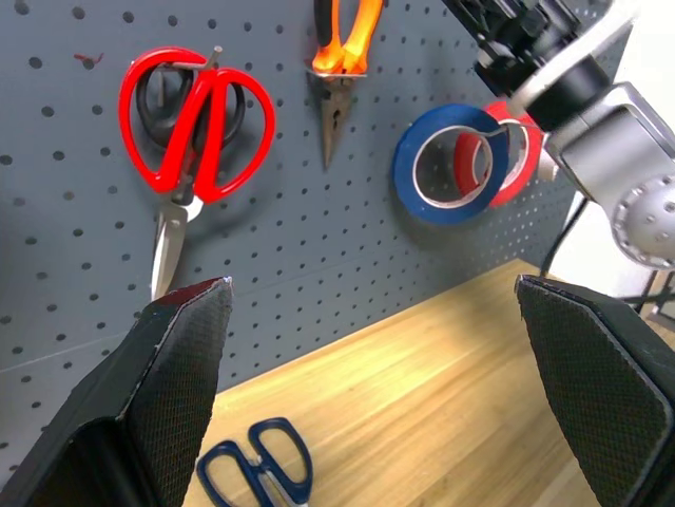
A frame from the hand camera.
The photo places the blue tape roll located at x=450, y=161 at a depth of 45 centimeters.
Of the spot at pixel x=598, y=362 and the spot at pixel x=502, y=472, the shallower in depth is the spot at pixel x=598, y=362.
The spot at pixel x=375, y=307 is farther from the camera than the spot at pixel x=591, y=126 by 28 centimeters.
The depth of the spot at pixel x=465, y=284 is 56 centimeters.
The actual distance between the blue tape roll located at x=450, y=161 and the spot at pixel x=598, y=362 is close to 41 centimeters.
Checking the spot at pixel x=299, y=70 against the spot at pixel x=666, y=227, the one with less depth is the spot at pixel x=666, y=227.
